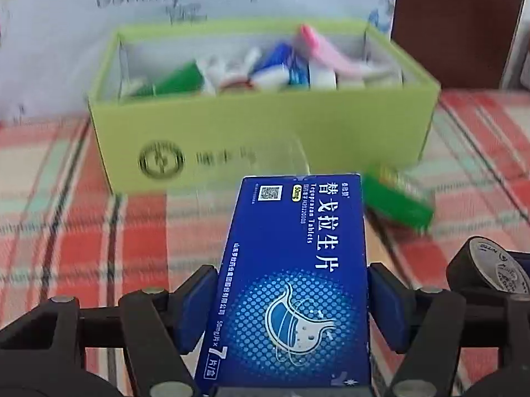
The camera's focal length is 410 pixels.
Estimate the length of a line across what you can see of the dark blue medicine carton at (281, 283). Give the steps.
Physical size ≈ 5.1 cm
Edge pixels: (217, 285), (366, 281)
Apparent size = √((366 - 217)² + (285 - 281)²) = 149 px
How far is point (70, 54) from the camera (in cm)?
38.1
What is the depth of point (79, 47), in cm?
37.9
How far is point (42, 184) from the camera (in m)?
0.319
